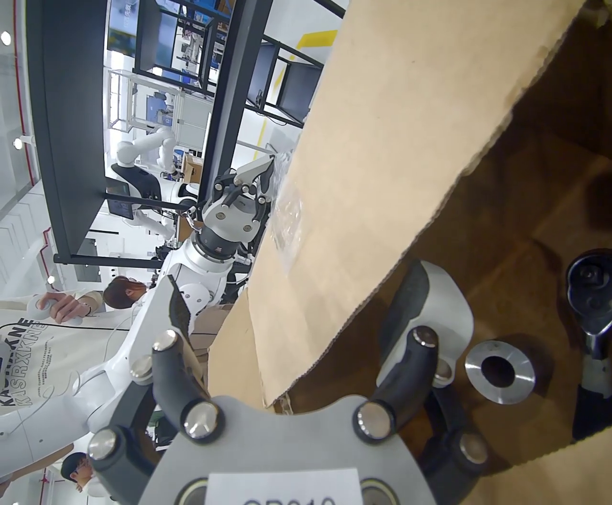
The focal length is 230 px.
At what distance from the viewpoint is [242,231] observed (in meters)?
0.317

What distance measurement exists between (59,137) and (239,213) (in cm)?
43.3

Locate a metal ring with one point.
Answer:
(499,372)

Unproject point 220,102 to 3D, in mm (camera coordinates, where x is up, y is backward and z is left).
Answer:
(422, -634, 225)

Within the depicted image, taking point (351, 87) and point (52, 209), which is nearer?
point (351, 87)

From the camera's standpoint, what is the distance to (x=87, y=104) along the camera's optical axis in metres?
0.500

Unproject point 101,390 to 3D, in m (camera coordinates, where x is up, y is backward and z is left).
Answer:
(-0.246, -0.388, 0.351)

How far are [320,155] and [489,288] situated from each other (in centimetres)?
17.5

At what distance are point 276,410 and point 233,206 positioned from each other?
0.227 metres

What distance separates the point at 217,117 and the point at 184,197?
2.291 feet

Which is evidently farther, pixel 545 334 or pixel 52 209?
pixel 52 209

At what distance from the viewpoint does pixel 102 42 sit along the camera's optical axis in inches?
19.63

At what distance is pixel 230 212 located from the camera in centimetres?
29.7

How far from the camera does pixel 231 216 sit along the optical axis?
30.1cm

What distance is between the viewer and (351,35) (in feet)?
0.365

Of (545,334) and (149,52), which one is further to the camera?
(149,52)

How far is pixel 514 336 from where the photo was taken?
0.163 meters

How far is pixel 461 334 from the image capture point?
79 millimetres
